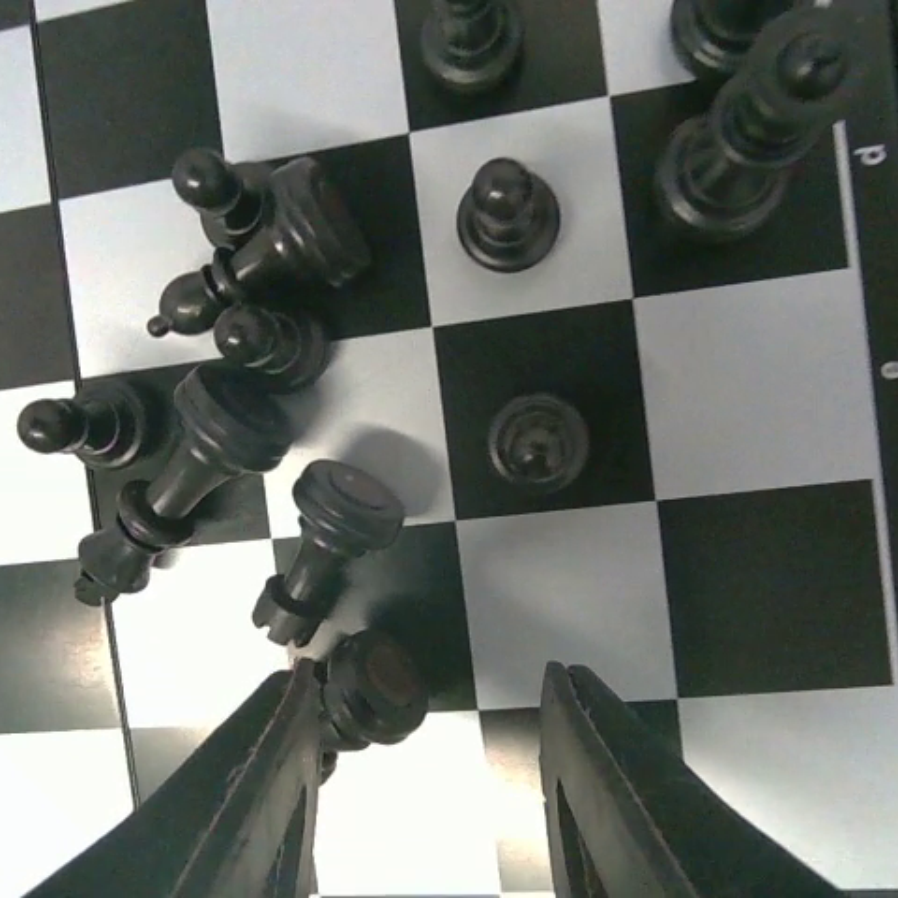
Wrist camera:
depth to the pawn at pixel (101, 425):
0.117 metres
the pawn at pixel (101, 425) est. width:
0.012 metres
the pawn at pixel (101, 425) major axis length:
0.021 metres
